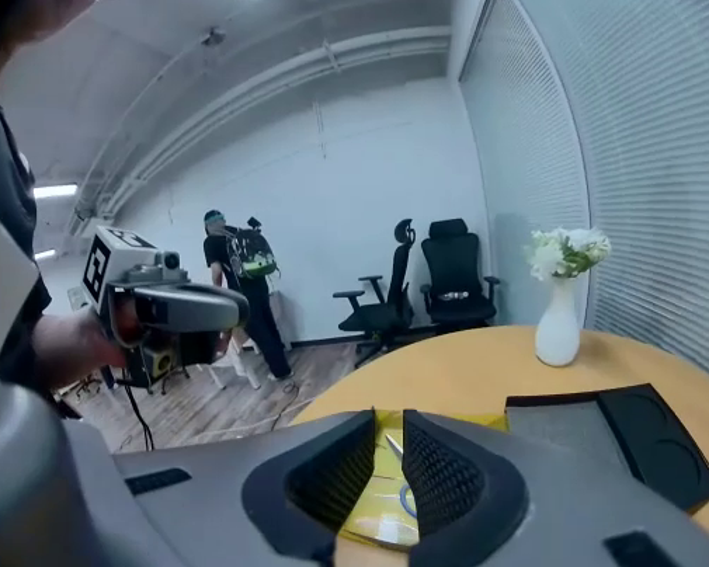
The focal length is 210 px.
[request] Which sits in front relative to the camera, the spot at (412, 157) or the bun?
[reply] I don't see a bun.
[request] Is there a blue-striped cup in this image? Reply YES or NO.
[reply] NO
[request] how far apart the spot at (570, 400) and the spot at (239, 199)
Give it in metres. Roughly is fine.
[reply] roughly 3.0 m
[request] Where in the image do you see the scissors, and how far from the camera (in metres)?
[reply] (405, 496), 0.2 m
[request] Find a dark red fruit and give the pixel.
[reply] I don't see a dark red fruit.
